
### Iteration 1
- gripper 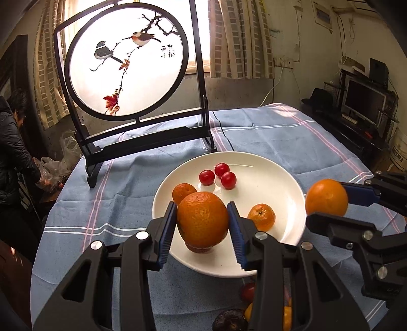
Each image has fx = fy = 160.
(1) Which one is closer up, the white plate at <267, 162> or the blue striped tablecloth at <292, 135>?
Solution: the white plate
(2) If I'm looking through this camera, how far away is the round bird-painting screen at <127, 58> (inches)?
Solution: approximately 10.1 in
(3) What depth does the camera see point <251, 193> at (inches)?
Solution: approximately 11.1 in

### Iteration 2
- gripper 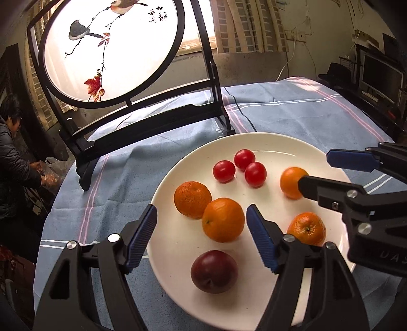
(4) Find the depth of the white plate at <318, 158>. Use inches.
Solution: approximately 7.1 in
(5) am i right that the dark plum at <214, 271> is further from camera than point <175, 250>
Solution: no
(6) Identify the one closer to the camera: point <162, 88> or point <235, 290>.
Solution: point <235, 290>
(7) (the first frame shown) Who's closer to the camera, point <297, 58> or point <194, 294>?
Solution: point <194, 294>
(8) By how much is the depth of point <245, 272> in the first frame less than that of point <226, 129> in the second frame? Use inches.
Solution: 5.2 in

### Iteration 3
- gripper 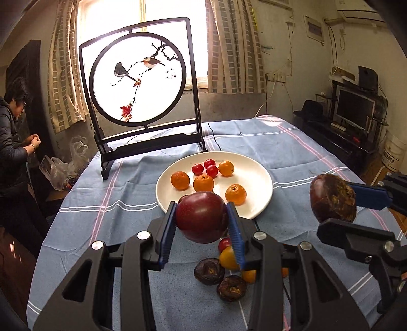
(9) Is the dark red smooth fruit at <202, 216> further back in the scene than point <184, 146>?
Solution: no

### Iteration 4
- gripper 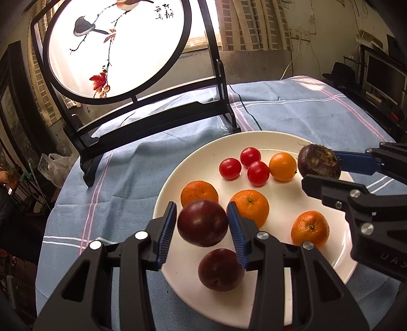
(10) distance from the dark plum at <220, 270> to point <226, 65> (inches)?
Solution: approximately 40.4 in

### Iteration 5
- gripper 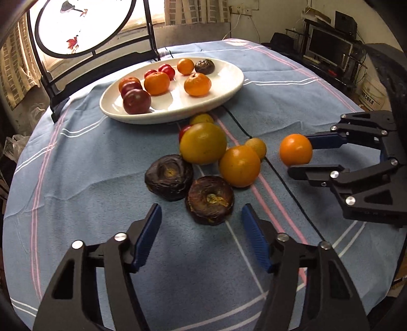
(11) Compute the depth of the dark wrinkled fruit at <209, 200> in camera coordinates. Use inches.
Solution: approximately 4.8 in
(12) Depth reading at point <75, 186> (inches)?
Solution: approximately 6.0 in
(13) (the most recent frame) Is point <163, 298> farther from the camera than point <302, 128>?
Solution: no
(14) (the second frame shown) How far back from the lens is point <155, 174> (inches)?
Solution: approximately 10.6 in
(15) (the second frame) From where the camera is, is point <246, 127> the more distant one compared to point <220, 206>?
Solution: yes
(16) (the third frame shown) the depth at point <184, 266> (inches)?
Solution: approximately 8.4 in
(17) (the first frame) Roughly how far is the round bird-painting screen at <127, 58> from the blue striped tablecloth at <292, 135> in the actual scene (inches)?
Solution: approximately 20.2 in
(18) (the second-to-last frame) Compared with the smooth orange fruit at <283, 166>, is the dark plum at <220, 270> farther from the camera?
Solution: no
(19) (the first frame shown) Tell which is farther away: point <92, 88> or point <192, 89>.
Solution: point <192, 89>
